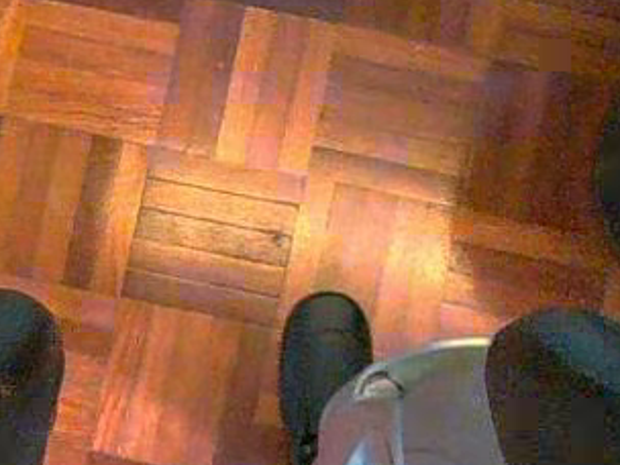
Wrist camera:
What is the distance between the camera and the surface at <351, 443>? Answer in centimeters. 31.0 cm.
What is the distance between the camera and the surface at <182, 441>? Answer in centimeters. 62.8 cm.
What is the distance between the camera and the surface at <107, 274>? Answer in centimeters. 63.0 cm.
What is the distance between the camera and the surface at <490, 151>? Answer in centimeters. 66.4 cm.
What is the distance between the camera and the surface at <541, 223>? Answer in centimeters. 66.4 cm.
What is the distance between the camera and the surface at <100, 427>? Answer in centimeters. 62.2 cm.
